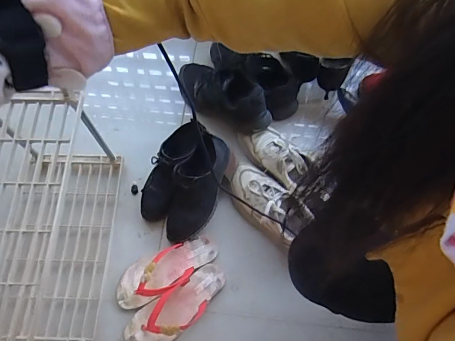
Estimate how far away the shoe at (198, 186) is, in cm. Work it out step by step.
Edge pixels: (204, 130), (172, 243)
Actual size parallel to the image plane ~ 25.5 cm
Size in the image = sqrt((204 - 172)**2 + (243 - 130)**2) = 117 px
Focal length ~ 360 px
Depth = focal length * actual size / size in the image = 360 * 25.5 / 117 = 78.5 cm
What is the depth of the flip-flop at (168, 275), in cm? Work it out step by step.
Edge pixels: (116, 300), (210, 240)
Actual size parallel to the image plane ~ 23.3 cm
Size in the image = sqrt((210 - 116)**2 + (300 - 240)**2) = 112 px
Depth = focal length * actual size / size in the image = 360 * 23.3 / 112 = 74.9 cm
